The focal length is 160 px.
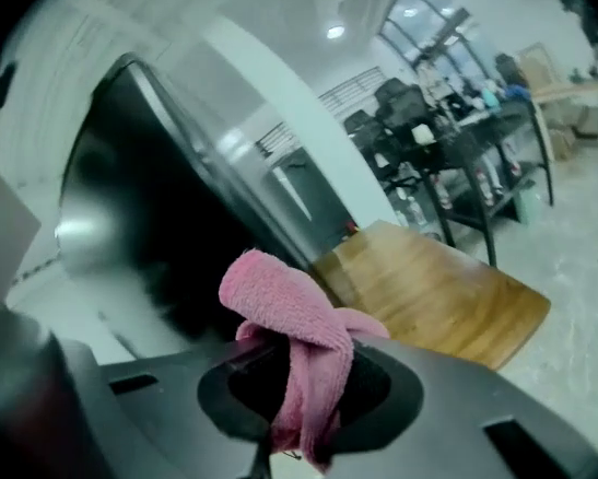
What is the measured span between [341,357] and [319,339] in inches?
0.63

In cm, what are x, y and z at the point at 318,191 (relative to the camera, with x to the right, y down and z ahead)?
(16.2, -40.0, 134.9)

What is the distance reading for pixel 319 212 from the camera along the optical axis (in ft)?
4.606

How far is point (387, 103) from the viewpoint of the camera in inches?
45.39

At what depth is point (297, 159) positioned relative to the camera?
1.289 m

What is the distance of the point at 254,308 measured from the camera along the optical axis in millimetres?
66

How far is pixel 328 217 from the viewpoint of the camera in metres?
1.399

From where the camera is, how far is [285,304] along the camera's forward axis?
66 millimetres

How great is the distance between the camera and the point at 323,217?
140.9 cm

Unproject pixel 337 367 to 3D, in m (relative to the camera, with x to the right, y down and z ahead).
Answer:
(0.018, 0.062, 0.066)

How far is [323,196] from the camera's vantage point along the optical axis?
1351mm
